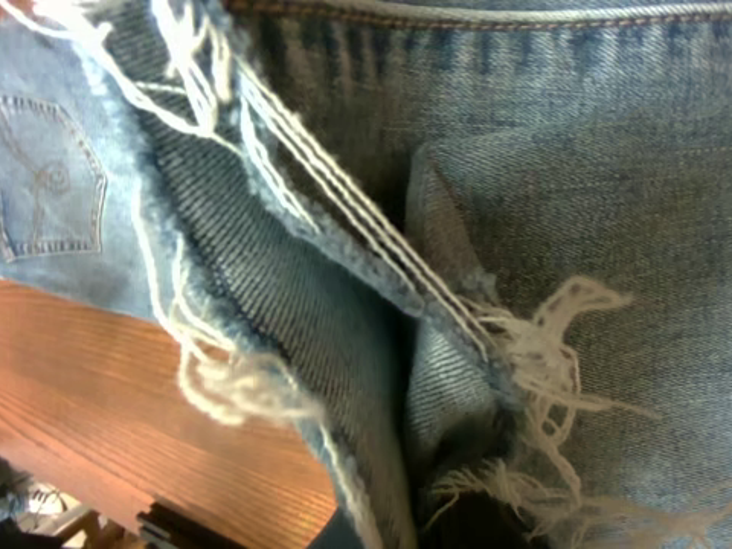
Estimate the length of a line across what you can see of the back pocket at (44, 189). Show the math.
True span: about 12.5 cm
Edge pixels: (12, 95), (65, 252)
Apparent span = sqrt((65 - 12)^2 + (252 - 95)^2) = 166 px
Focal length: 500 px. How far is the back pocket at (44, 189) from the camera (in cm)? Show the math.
Distance = focal length * true span / apparent span = 500 * 12.5 / 166 = 37.7 cm
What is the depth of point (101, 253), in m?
0.385
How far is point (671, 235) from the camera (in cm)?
17.7
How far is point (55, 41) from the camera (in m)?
0.341
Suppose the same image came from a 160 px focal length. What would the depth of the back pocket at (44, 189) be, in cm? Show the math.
Distance = focal length * true span / apparent span = 160 * 12.5 / 166 = 12.0 cm
